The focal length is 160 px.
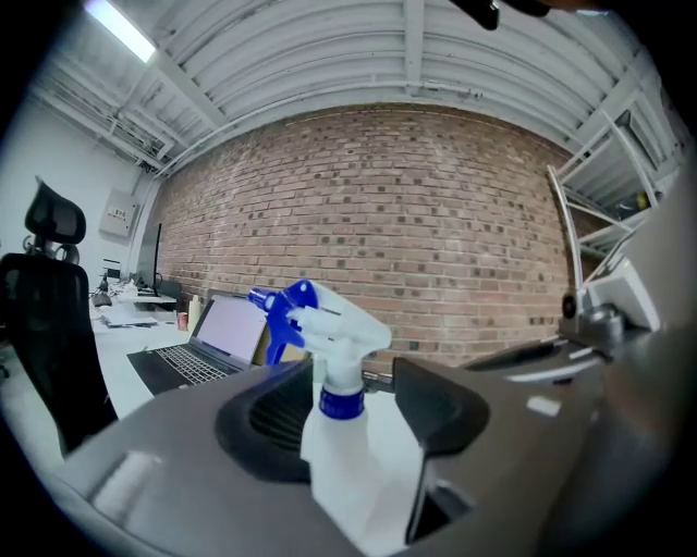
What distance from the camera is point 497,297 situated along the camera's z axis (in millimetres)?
610

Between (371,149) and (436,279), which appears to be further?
(371,149)

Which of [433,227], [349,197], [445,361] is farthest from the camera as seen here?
[349,197]

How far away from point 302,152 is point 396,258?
2.954 feet

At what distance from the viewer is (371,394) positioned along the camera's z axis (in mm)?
409

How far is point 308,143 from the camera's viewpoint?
2.911 ft

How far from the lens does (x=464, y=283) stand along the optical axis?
2.115ft

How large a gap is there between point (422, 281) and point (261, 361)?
27.22 inches

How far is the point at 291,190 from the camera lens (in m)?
0.845

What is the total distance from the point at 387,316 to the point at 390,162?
31.40 inches

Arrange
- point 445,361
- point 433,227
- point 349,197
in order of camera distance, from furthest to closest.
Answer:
point 349,197 > point 433,227 > point 445,361

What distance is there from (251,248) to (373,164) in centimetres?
81.8

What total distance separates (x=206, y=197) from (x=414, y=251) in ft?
5.182

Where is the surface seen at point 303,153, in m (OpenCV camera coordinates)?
(-0.309, -0.789, 0.877)

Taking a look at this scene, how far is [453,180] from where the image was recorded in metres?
0.710

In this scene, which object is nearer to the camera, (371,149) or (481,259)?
(481,259)

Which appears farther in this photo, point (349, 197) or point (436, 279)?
point (349, 197)

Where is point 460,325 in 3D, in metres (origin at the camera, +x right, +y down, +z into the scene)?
(0.468, 0.208, 0.623)

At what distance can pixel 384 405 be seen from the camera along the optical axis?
0.370 meters

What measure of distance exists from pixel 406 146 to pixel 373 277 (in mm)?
798

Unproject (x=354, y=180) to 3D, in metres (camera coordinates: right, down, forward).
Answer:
(0.013, -0.516, 0.791)

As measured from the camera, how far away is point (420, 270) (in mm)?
683

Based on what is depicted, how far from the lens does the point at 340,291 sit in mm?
721
